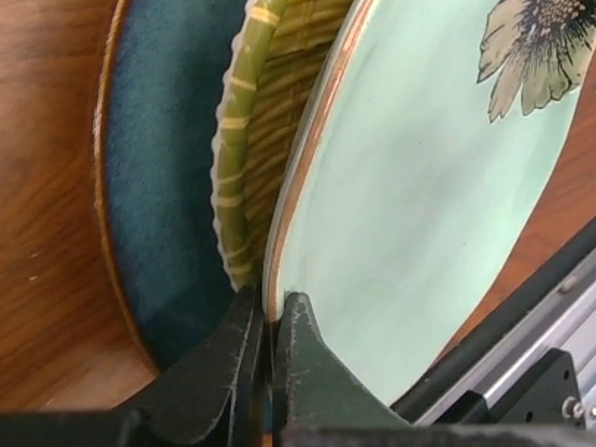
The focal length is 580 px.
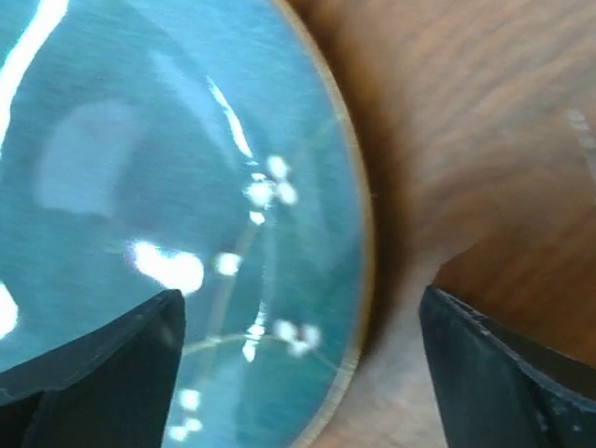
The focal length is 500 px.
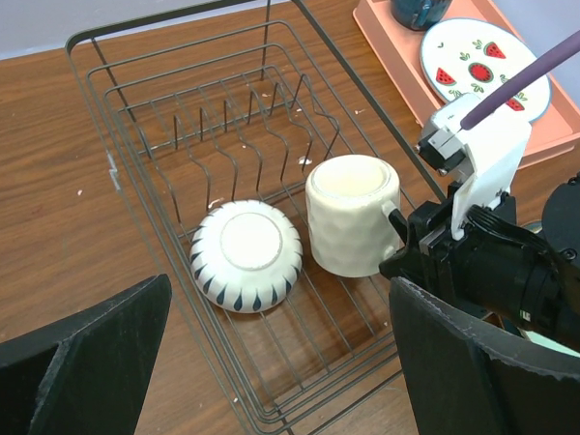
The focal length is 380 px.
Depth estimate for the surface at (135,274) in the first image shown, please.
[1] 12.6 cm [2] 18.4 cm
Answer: 2
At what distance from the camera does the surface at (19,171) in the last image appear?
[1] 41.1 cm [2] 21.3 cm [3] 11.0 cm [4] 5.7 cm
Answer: 1
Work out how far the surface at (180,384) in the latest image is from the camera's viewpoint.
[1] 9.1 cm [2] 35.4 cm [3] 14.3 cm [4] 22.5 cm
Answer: 2
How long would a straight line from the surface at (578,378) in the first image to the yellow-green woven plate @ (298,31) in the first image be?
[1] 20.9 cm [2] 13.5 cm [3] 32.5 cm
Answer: 3
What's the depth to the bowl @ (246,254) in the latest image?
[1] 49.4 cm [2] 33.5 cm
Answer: 2
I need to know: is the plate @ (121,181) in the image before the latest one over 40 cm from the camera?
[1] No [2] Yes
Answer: 1
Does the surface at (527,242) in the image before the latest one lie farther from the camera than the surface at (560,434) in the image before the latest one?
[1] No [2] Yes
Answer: 2
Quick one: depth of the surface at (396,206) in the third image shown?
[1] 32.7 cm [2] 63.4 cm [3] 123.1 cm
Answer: 1
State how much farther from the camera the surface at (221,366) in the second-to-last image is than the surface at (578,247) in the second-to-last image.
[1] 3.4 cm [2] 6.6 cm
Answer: 2
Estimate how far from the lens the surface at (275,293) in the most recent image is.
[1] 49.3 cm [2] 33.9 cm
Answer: 2
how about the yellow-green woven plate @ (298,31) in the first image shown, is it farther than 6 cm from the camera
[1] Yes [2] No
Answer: 1
